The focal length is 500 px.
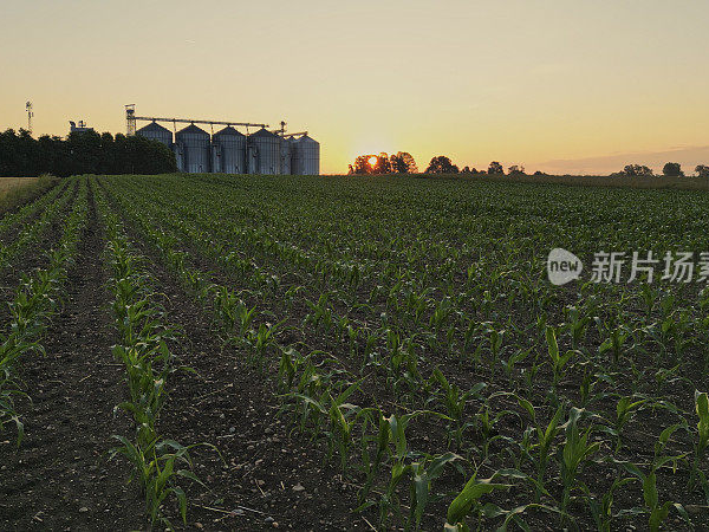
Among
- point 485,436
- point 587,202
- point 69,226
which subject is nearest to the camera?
point 485,436

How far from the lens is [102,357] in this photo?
19.0 feet

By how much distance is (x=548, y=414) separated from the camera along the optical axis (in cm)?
466

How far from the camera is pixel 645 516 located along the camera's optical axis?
134 inches

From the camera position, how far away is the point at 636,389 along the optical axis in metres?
5.19

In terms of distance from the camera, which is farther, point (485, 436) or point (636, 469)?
point (485, 436)

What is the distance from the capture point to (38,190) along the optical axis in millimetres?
33178

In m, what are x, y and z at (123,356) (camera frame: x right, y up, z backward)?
(-1.99, -0.78, -4.21)

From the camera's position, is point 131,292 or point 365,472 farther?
point 131,292

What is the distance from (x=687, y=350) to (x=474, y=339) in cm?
257

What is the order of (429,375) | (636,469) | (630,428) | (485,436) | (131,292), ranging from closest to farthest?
(636,469) < (485,436) < (630,428) < (429,375) < (131,292)

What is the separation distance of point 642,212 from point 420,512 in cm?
2169

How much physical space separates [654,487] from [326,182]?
162ft

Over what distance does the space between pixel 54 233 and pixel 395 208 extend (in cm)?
1449

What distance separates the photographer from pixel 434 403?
4792mm

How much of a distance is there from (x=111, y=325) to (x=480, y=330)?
16.0ft

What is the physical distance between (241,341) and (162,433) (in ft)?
4.13

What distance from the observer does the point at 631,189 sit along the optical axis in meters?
38.4

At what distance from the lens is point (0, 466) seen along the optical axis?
12.1ft

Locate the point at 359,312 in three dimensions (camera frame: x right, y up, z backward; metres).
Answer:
(0.08, -0.73, -7.85)

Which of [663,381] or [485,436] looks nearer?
[485,436]

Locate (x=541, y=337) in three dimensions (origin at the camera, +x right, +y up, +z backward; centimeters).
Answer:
(251, -96, -678)

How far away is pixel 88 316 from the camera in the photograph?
7310 millimetres
